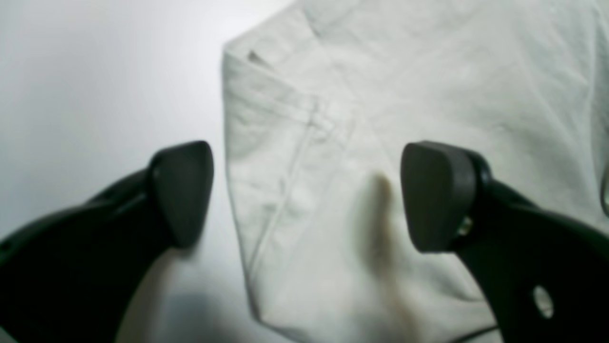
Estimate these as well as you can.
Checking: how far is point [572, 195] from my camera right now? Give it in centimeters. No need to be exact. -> About 16 cm from the camera.
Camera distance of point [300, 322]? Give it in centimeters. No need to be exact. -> 12 cm or so.
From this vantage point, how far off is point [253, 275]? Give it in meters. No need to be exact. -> That's 0.12 m.
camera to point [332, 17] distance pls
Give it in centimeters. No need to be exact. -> Estimated at 13 cm.
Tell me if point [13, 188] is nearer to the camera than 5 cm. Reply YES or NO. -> NO
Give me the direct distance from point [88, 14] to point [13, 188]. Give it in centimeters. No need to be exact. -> I'd say 7 cm.
